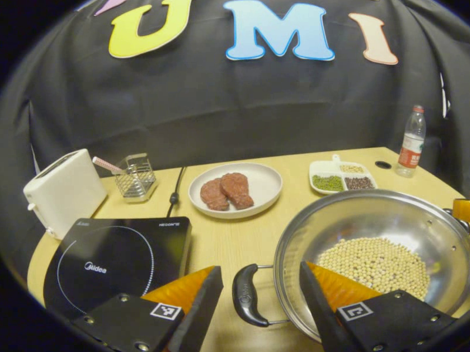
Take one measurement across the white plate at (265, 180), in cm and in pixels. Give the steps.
Real size ≈ 21.5 cm
Edges: (188, 190), (280, 190)
Size in pixels = 280 - 188 = 92 px
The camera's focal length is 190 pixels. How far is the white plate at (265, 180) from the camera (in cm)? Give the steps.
Depth = focal length * real size / size in pixels = 190 * 21.5 / 92 = 44.4 cm
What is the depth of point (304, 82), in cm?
54.3
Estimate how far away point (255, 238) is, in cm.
30.3
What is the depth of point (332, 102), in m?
0.585
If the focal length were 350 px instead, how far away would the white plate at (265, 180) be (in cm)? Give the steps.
Depth = focal length * real size / size in pixels = 350 * 21.5 / 92 = 81.8 cm
